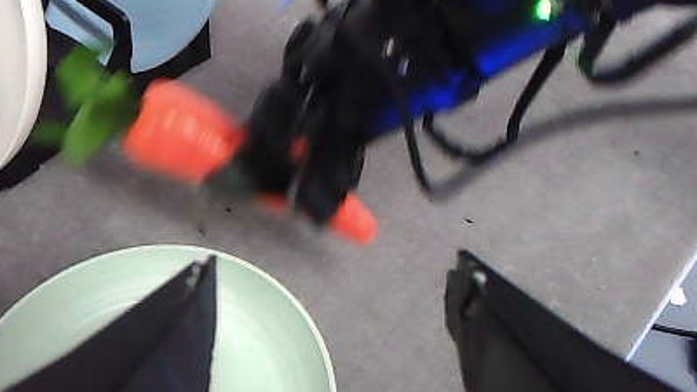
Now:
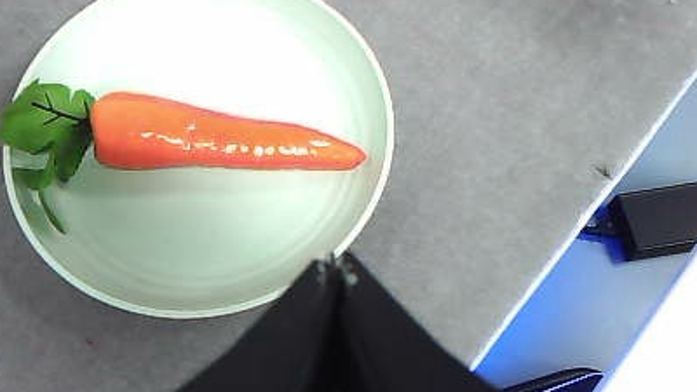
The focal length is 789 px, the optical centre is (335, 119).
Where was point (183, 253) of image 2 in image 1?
out of view
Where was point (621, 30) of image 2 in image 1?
hidden
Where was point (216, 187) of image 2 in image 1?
out of view
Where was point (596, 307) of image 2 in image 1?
out of view
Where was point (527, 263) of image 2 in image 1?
out of view
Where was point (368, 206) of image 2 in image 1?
out of view
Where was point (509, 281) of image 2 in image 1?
out of view
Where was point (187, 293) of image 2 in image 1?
out of view
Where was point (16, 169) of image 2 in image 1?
out of view
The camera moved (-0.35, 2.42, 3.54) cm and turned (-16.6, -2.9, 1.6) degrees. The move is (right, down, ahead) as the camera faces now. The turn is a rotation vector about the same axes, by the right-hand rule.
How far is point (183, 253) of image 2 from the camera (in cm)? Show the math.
In image 1: out of view, so can't triangulate
Depth by eye ~ 40.0 cm
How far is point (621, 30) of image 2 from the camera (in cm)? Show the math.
In image 1: hidden, so can't triangulate
Depth by eye ~ 46.5 cm
